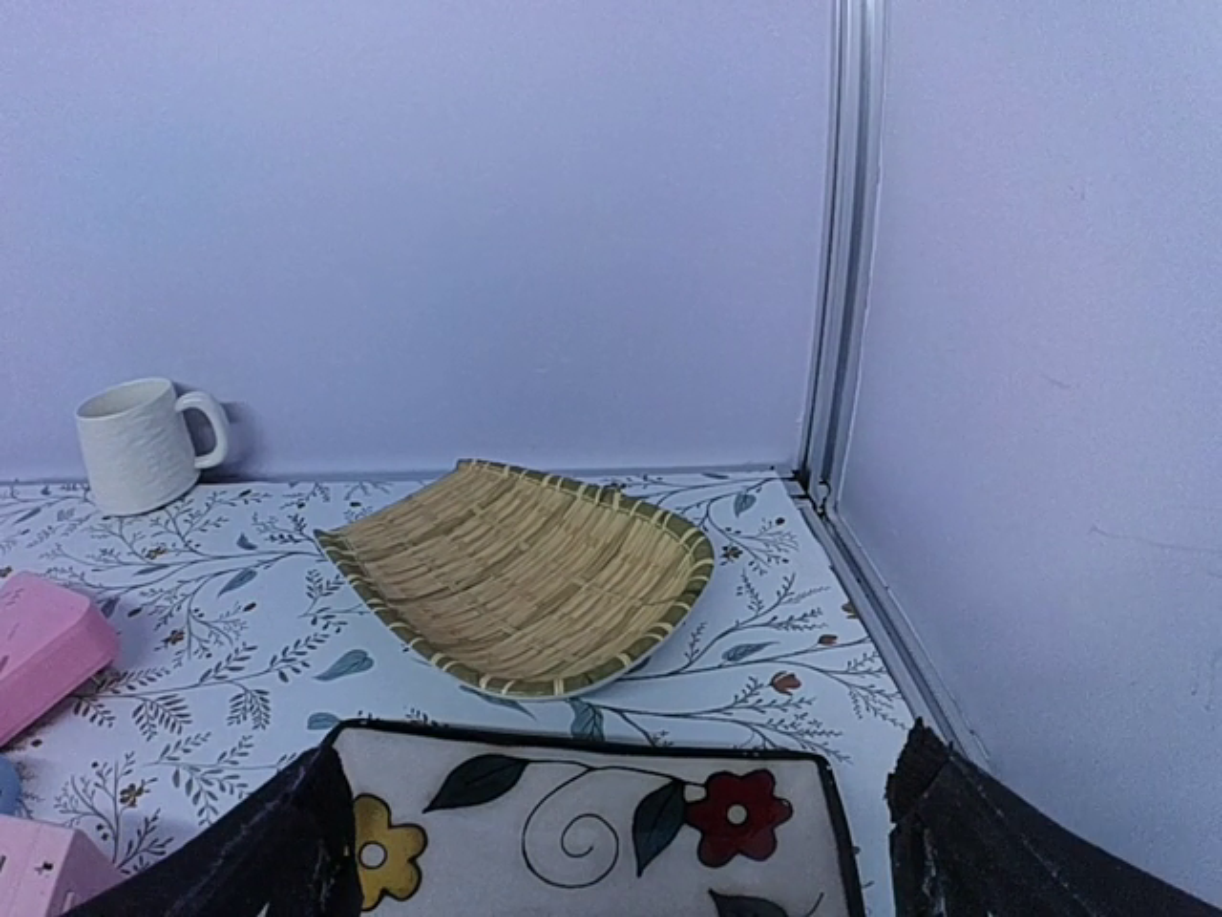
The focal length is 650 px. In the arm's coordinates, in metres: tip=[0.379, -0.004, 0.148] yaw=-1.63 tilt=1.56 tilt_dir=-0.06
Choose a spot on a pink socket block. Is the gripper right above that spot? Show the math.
Pink socket block: at (58, 639)
Where the gripper would land: below the picture
Error right in the picture ≈ -0.277 m
Error up in the picture ≈ 0.110 m
Picture right, in the arm's axes = (cos(yaw), sin(yaw)) = (cos(-1.63), sin(-1.63)) = (-0.059, -0.998)
Picture up, in the arm's axes = (-sin(yaw), cos(yaw)) = (0.998, -0.059)
Move = error right * picture right + error up * picture up = -0.277 * (-0.059, -0.998) + 0.110 * (0.998, -0.059) = (0.126, 0.270) m
Target = tip + move = (0.379, -0.004) + (0.126, 0.270) = (0.505, 0.266) m
Distance to move = sqrt(0.126^2 + 0.270^2) = 0.298 m
Lined up (within 0.02 m)? 0.298 >= 0.02, so no
